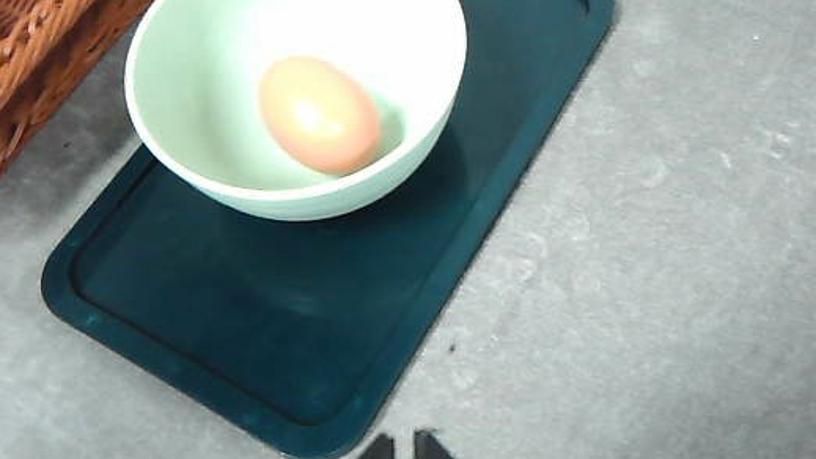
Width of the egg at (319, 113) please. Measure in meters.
0.042 meters.
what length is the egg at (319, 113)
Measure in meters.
0.059 meters.
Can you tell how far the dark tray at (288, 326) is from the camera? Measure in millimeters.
296 millimeters.
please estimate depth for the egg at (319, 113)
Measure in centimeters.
28.9 centimeters.
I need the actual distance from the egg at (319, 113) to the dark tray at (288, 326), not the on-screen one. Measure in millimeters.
88 millimeters.
